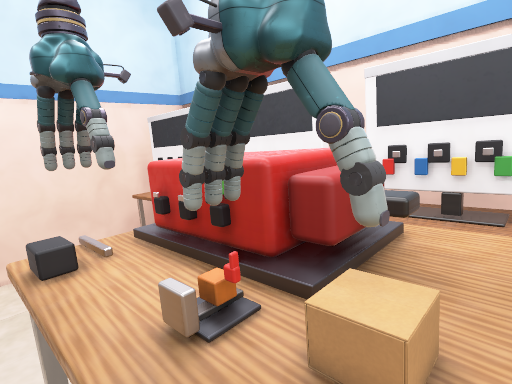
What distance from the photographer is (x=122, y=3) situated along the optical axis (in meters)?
3.142

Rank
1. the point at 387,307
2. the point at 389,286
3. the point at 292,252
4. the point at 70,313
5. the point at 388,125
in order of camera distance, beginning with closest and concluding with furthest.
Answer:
the point at 387,307 → the point at 389,286 → the point at 70,313 → the point at 292,252 → the point at 388,125

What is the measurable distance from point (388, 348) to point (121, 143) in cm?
338.7

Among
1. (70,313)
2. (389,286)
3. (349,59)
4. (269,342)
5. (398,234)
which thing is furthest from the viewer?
(349,59)

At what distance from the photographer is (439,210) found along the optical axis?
1.470 meters

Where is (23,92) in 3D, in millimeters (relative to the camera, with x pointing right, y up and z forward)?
(-2002, 857, 2588)

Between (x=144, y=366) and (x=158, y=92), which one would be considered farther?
(x=158, y=92)

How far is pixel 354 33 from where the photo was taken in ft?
6.974

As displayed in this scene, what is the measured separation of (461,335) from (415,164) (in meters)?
1.182

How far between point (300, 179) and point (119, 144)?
306.6 cm

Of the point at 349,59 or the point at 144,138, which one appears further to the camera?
the point at 144,138

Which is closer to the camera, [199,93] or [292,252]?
[199,93]

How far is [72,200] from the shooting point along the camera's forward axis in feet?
9.544

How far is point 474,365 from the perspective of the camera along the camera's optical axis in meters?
0.342

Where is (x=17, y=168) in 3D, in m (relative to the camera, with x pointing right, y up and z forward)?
(-2.057, 0.203, 2.593)

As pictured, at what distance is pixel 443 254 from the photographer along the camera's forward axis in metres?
0.650

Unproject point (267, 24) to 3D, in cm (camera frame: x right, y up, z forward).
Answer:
(1.0, 15.2, 27.3)

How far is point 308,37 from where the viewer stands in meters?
0.278

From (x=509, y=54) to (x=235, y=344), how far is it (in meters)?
1.433

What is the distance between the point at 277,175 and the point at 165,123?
2369 mm

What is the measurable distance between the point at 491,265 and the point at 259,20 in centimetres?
62.1

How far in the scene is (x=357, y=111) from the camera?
0.932ft

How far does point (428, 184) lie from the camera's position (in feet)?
4.639
